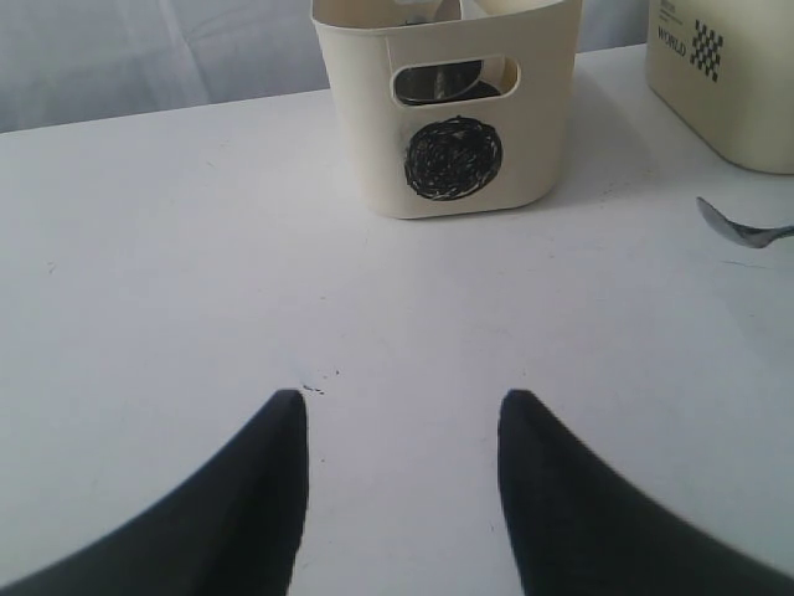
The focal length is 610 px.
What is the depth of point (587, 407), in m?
0.302
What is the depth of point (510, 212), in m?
0.451
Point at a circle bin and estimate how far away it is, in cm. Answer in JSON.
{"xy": [462, 154], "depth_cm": 40.7}
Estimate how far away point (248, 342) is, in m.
0.367
